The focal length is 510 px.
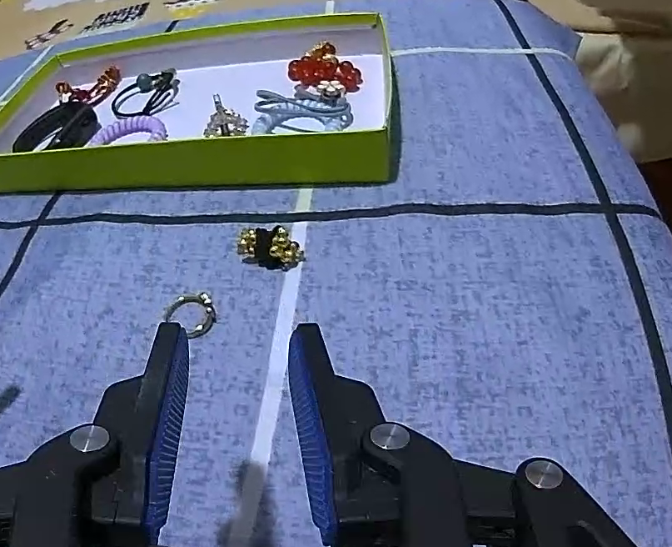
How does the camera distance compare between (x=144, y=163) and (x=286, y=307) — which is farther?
(x=144, y=163)

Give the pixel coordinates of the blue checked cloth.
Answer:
[447,319]

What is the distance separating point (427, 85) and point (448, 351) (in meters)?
0.195

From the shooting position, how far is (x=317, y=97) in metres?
0.307

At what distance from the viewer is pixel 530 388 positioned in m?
0.180

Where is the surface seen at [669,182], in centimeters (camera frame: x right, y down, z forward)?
(51.3, -11.5, 65.0)

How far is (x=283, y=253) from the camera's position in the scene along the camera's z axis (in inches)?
8.91

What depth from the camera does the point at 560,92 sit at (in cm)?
30.1

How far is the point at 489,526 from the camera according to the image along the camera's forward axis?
0.238ft

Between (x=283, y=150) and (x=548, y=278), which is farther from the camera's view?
(x=283, y=150)

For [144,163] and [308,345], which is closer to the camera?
[308,345]

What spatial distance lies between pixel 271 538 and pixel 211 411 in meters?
0.055

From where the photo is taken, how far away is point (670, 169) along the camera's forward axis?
2.081ft

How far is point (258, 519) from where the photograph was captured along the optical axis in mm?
156

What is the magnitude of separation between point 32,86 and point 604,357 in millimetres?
424

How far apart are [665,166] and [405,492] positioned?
0.753 meters

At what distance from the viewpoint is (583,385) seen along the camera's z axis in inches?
6.99

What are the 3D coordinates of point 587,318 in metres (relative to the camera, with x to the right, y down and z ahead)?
(0.106, 0.021, 0.196)
